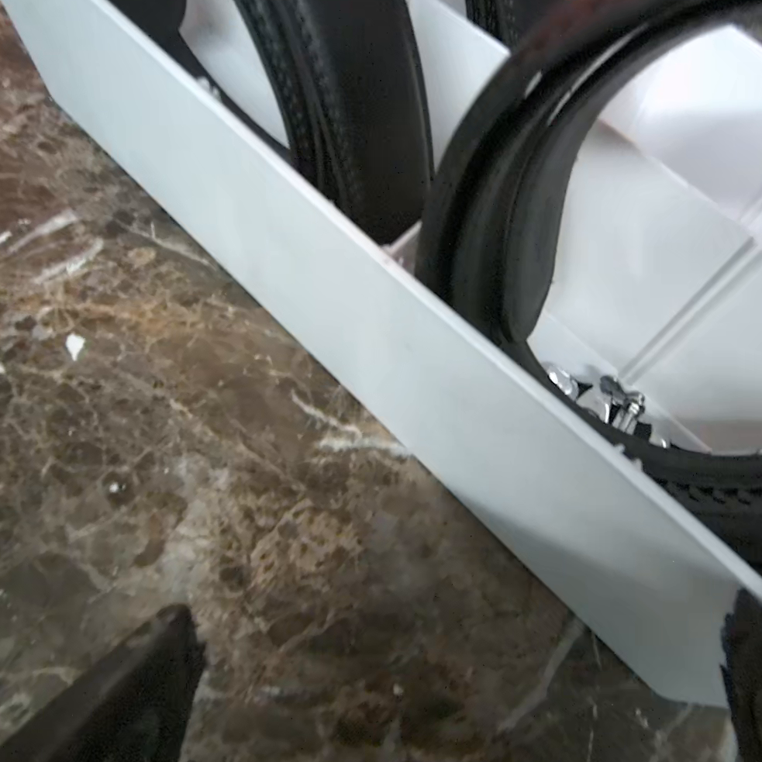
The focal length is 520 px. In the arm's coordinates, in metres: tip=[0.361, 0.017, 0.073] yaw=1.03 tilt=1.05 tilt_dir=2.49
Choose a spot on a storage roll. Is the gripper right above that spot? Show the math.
Storage roll: at (369, 85)
Where the gripper would land: (418, 650)
Offset right in the image ≈ -0.028 m
Offset up in the image ≈ 0.109 m
Image right, in the arm's axes = (cos(yaw), sin(yaw)) = (cos(1.03), sin(1.03)) = (0.515, 0.857)
Image up, in the arm's axes = (-sin(yaw), cos(yaw)) = (-0.857, 0.515)
Move = offset right * image right + offset up * image up = -0.028 * (0.515, 0.857) + 0.109 * (-0.857, 0.515) = (-0.108, 0.032) m
Target = tip + move = (0.361, 0.017) + (-0.108, 0.032) = (0.253, 0.049) m
Length of the move = sqrt((-0.108)^2 + 0.032^2) = 0.113 m
Lined up (within 0.02 m)? 0.113 >= 0.02, so no
